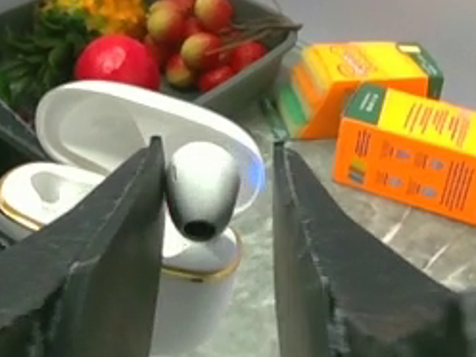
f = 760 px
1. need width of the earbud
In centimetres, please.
1.3 cm
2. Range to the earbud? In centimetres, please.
13.2 cm
